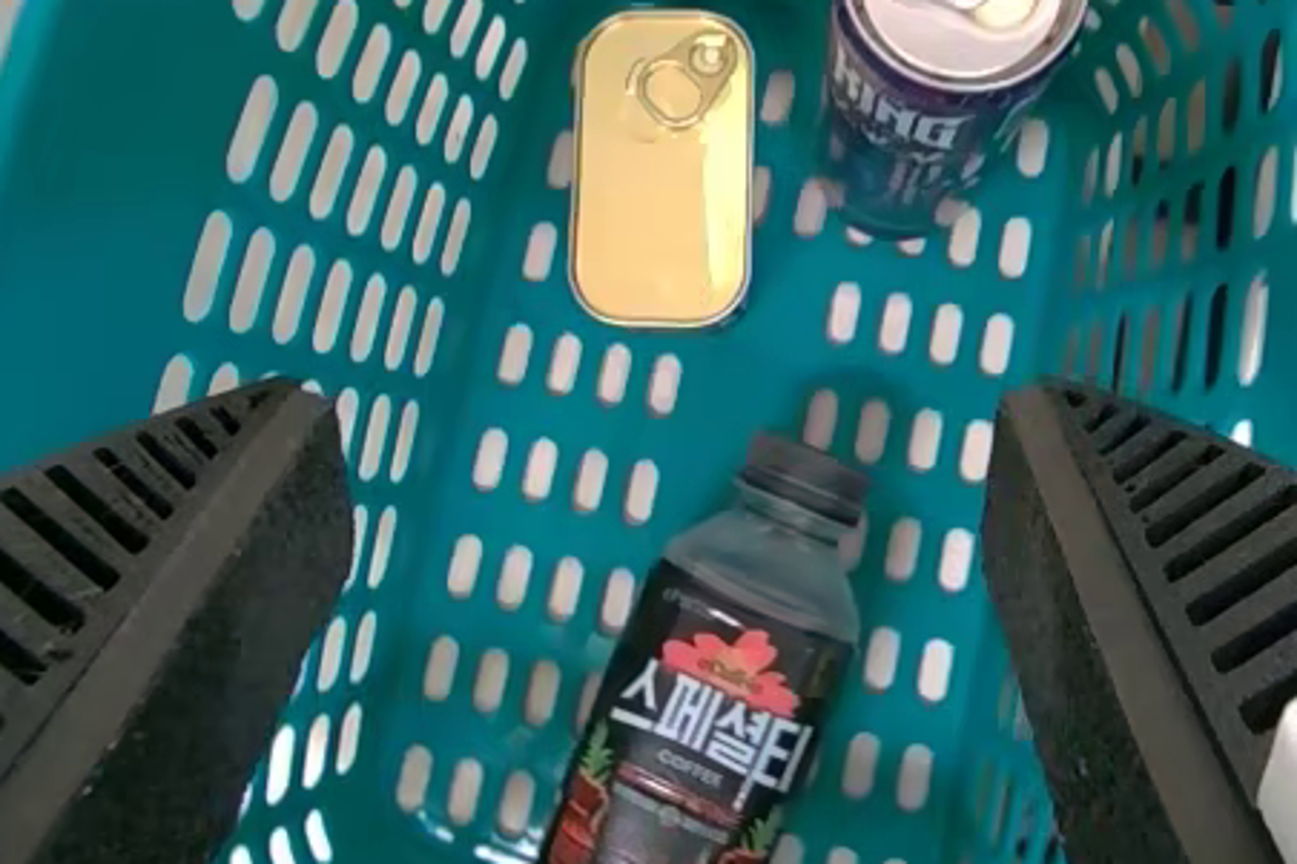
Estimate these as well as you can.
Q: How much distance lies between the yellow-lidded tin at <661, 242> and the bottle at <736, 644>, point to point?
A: 12.1 cm
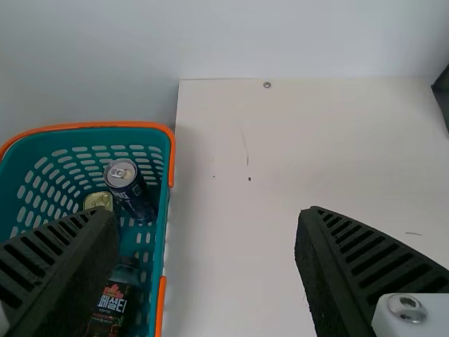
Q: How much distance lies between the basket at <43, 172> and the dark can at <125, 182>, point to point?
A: 16.4 cm
